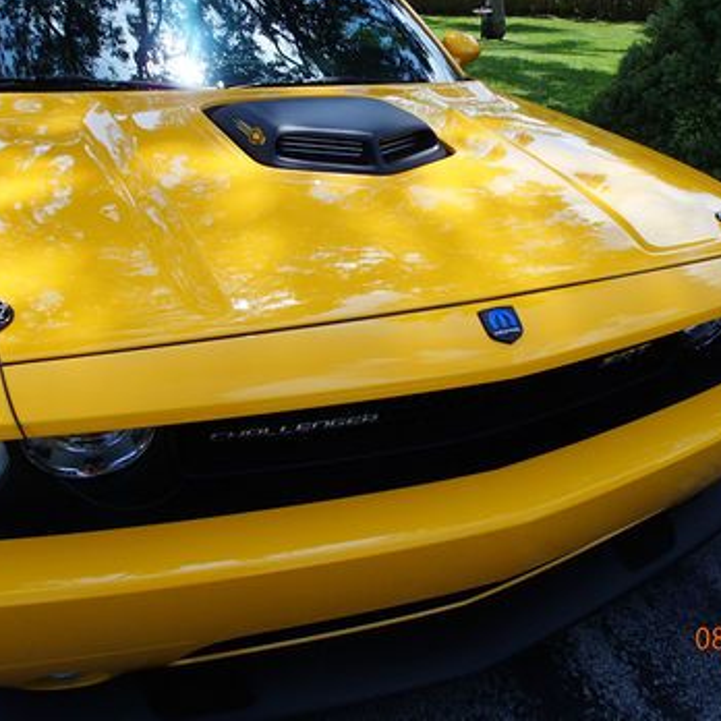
the challenger lettering on grille depth estimate = 1.95 m
range to the windshield wiper at pixel (x=61, y=83) = 2.90 m
spatial distance the windshield wiper at pixel (x=61, y=83) to the round headlight at pixel (x=90, y=452) = 1.32 m
the round headlight at pixel (x=90, y=452) measured length = 0.19 m
the challenger lettering on grille longest dimension = 0.27 m
